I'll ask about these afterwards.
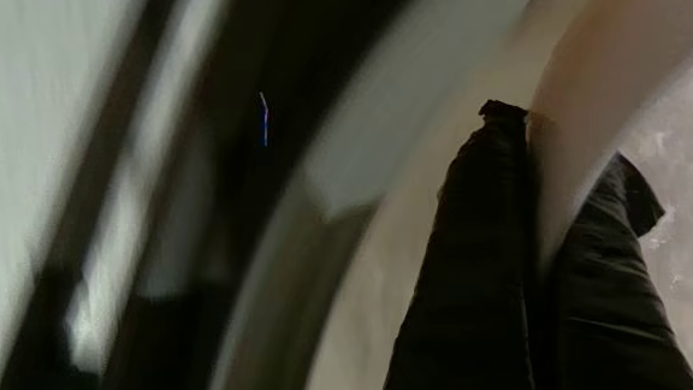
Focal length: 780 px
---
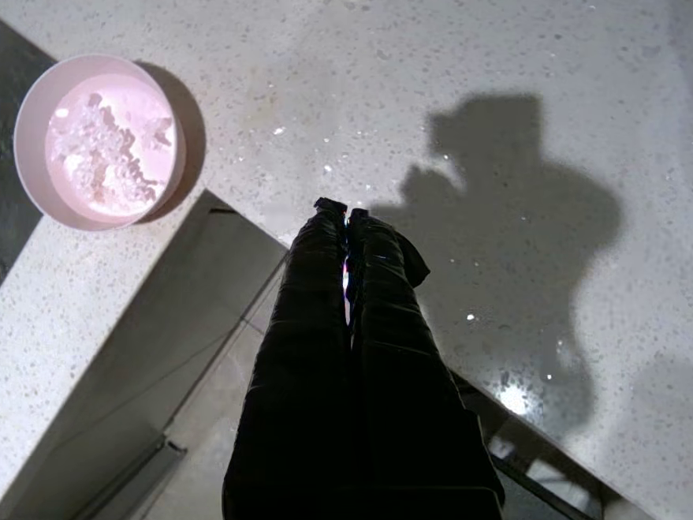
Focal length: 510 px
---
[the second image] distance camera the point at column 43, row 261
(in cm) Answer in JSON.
{"value_cm": 38.0}

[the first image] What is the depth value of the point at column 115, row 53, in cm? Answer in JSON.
{"value_cm": 23.0}

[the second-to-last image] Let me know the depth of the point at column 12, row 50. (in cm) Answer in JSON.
{"value_cm": 22.3}

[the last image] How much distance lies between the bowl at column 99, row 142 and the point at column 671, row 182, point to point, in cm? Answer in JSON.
{"value_cm": 38.0}

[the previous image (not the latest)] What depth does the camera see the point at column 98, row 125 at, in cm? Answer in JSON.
{"value_cm": 22.9}

